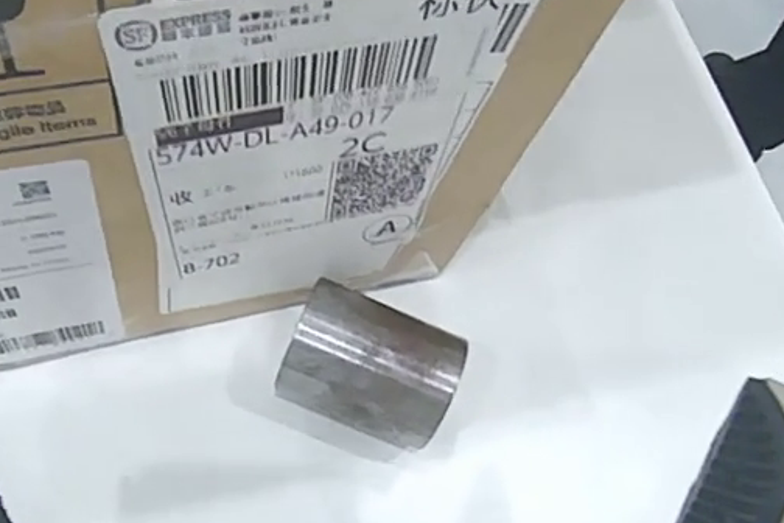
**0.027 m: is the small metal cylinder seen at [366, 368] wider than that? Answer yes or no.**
yes

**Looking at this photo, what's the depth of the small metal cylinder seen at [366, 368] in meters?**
0.212 m

